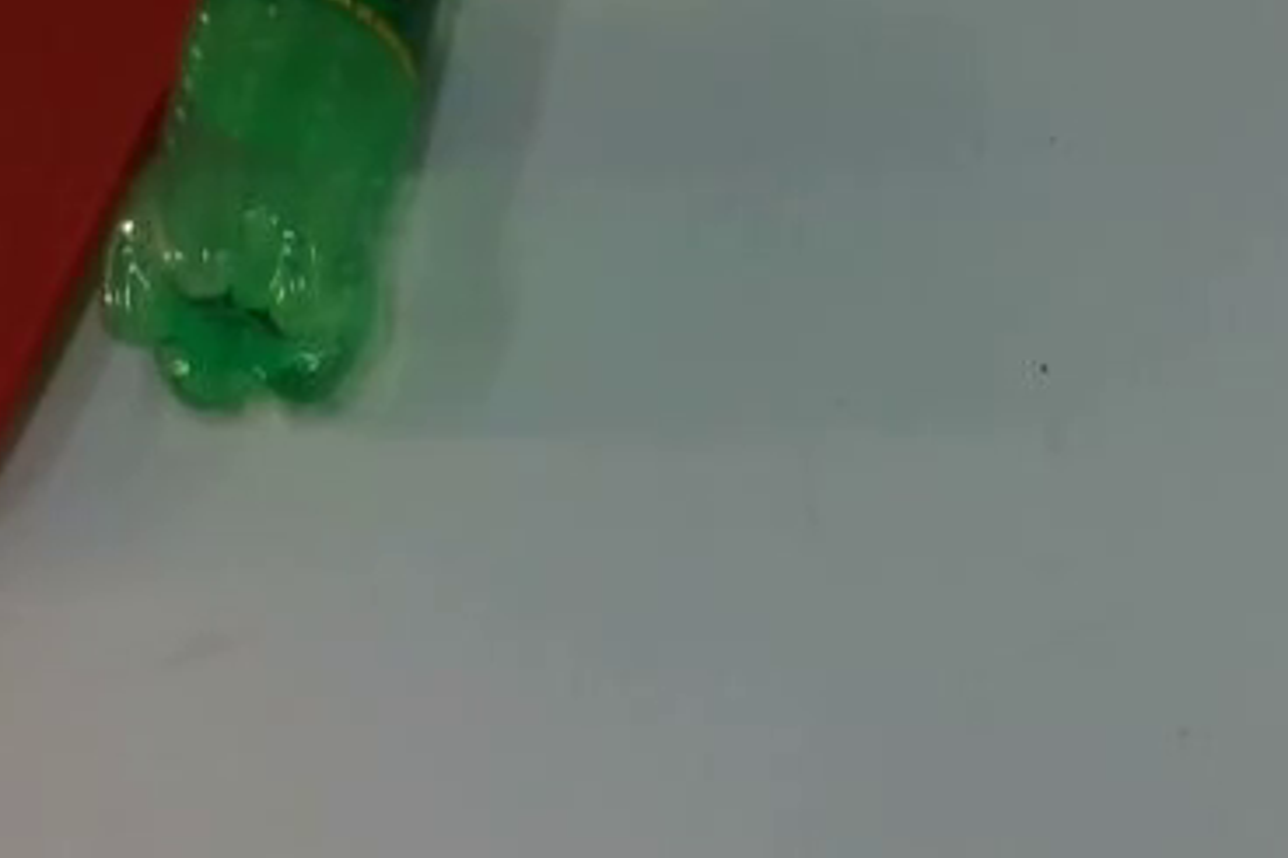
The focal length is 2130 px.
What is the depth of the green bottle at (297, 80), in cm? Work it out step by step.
True size ≈ 5.9 cm
Edges: (187, 43), (416, 120)
Apparent size = √((416 − 187)² + (120 − 43)²) = 242 px
Depth = focal length × true size ÷ apparent size = 2130 × 5.9 ÷ 242 = 51.9 cm
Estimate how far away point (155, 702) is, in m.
0.478
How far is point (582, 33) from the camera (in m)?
0.630
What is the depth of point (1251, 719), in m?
0.465
